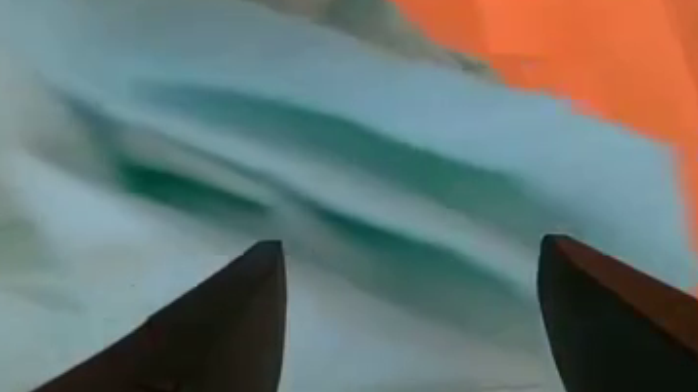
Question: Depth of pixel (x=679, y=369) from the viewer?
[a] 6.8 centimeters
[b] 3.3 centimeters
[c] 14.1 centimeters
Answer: a

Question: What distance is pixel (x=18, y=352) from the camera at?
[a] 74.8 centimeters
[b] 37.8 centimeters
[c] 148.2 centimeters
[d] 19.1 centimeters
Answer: d

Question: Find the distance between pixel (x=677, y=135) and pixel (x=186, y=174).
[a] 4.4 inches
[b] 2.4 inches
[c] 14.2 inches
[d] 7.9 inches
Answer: d

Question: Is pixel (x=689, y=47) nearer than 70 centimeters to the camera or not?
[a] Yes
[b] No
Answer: a

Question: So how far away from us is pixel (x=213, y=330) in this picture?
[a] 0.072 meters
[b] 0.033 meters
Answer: a

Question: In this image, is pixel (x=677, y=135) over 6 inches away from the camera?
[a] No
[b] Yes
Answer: b

